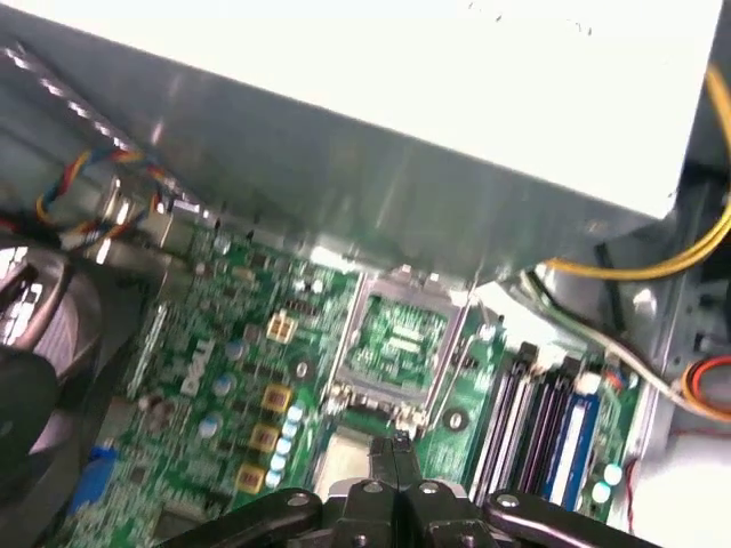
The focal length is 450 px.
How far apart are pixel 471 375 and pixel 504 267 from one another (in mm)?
83

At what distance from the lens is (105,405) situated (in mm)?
157

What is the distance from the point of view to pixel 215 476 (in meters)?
0.203

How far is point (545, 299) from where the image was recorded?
21.0 centimetres

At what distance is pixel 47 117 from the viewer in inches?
5.16

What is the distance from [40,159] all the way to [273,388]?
12.2 centimetres

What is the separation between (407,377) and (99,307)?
0.130 metres

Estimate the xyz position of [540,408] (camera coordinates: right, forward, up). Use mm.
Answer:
(80, 205, -59)

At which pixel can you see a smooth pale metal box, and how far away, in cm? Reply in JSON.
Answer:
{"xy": [400, 127], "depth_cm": 7.8}

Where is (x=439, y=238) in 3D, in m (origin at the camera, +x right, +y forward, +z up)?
(0.022, 0.135, 0.012)

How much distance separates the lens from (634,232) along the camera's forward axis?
23.4 cm

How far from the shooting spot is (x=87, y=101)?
116 millimetres

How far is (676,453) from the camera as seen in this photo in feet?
0.728

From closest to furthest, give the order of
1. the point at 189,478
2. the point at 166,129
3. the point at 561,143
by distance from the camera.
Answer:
1. the point at 561,143
2. the point at 166,129
3. the point at 189,478

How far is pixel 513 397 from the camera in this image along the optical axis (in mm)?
208

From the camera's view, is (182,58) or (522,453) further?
(522,453)

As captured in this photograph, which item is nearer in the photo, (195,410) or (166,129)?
(166,129)

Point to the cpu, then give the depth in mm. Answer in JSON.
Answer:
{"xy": [339, 461], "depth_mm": 200}

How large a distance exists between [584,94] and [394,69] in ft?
0.110
